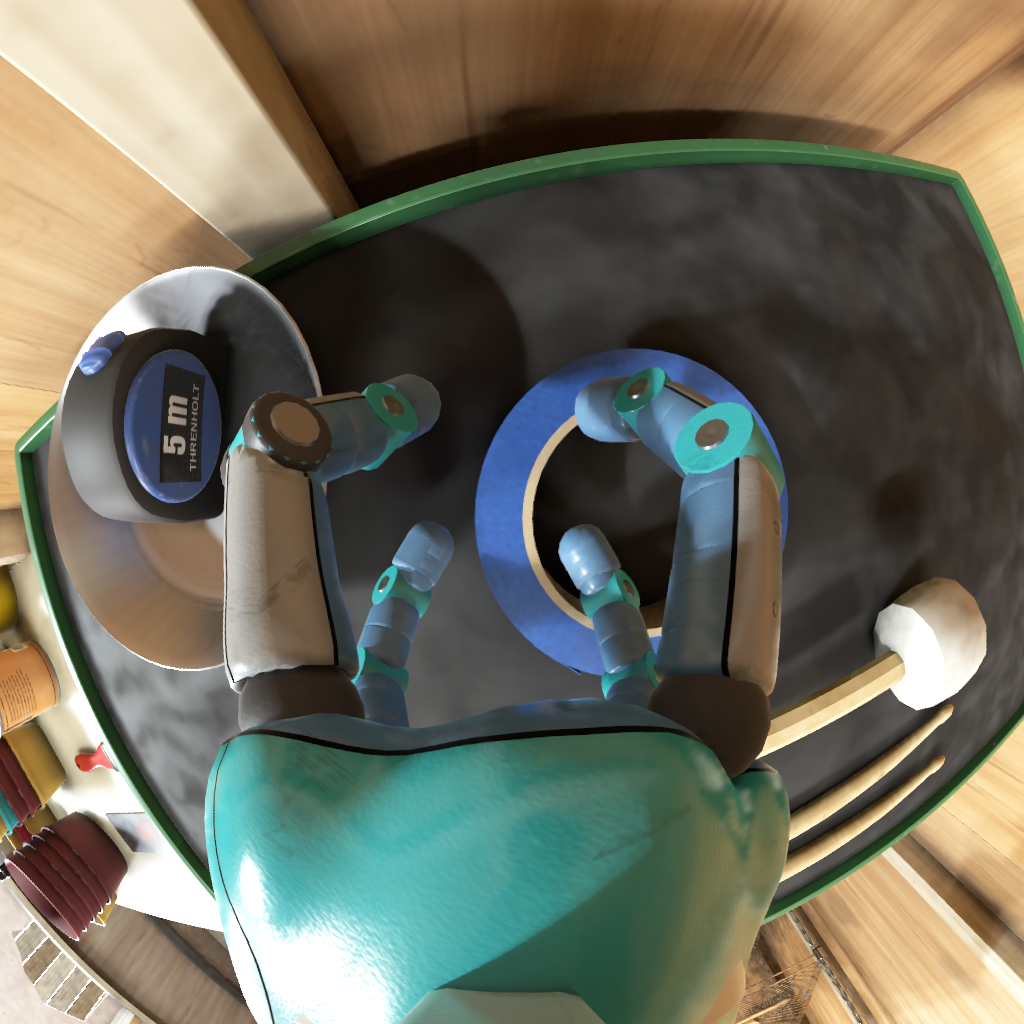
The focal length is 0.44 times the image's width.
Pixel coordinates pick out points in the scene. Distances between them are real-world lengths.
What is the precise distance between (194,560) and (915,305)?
15.38 inches

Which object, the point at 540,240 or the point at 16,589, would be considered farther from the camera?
the point at 16,589

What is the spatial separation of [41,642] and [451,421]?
721 millimetres

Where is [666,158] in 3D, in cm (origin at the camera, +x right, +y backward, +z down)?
(7.0, -15.1, -16.0)

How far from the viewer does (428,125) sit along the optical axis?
0.179m

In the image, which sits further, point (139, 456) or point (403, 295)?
point (403, 295)

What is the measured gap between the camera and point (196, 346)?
130mm

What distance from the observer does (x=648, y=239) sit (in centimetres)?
15.9

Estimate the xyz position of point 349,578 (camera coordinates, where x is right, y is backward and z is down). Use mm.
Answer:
(-64, -167, 26)

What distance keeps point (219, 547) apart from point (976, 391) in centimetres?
42.2

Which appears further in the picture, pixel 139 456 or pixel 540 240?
pixel 540 240

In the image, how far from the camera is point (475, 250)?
0.158 metres

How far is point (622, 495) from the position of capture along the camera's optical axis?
0.545ft

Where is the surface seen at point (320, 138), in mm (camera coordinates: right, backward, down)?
(-96, -156, -188)

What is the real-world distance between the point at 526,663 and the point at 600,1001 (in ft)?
0.508

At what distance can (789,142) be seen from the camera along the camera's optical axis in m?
0.144

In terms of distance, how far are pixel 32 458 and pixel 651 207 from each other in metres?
0.367

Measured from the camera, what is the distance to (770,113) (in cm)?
19.7

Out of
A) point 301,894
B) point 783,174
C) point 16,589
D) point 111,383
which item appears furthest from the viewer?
point 16,589

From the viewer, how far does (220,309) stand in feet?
0.455

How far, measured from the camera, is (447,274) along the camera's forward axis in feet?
0.521

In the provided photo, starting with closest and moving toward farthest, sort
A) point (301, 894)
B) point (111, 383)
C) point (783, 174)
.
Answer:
1. point (301, 894)
2. point (111, 383)
3. point (783, 174)

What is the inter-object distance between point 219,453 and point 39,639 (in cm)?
63.9
